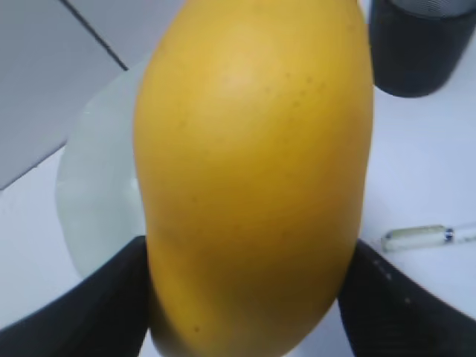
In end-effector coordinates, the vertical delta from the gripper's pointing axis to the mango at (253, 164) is 5 centimetres up.
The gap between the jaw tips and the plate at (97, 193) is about 24 centimetres.
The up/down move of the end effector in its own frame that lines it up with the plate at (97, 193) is 6 centimetres down.
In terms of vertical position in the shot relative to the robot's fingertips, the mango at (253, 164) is further up.
